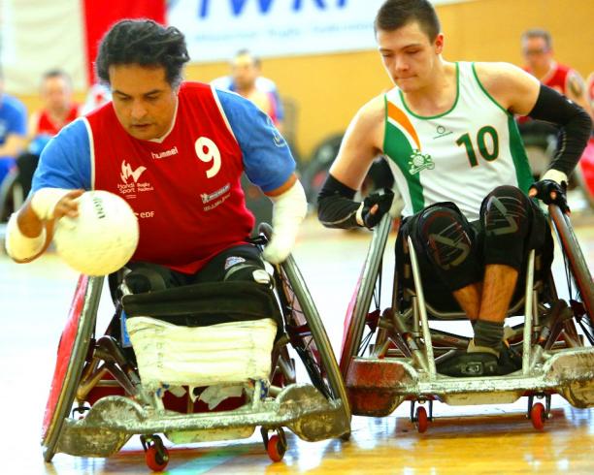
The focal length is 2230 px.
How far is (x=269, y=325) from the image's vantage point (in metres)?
5.76

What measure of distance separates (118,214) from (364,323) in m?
1.03

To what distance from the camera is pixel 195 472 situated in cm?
555

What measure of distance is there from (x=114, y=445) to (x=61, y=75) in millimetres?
13292

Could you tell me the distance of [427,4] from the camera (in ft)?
22.2

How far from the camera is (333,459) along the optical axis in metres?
5.72

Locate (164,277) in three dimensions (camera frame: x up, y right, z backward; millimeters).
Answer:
(-109, -357, -6018)

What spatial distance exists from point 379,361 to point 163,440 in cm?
74

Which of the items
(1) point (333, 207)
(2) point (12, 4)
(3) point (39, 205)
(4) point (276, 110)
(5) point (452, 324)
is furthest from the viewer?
(2) point (12, 4)

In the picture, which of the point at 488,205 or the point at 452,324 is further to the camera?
the point at 452,324

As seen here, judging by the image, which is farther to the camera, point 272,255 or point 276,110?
point 276,110

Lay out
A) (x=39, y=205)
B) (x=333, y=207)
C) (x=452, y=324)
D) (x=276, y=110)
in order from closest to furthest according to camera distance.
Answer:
(x=39, y=205) < (x=333, y=207) < (x=452, y=324) < (x=276, y=110)

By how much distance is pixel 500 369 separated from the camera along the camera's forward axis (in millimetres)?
6123

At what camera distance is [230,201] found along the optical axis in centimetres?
624

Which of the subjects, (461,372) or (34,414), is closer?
(461,372)

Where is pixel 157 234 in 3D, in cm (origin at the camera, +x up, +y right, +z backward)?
(1, -38, -612)

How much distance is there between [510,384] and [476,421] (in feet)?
1.92

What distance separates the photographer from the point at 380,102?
22.8 feet

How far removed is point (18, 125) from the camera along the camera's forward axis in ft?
63.3

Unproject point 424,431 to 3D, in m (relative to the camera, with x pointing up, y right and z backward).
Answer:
(-0.54, 0.35, -6.20)

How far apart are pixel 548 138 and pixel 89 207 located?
11.9m

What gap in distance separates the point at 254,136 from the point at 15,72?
1823 centimetres

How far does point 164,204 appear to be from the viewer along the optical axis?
6083 millimetres
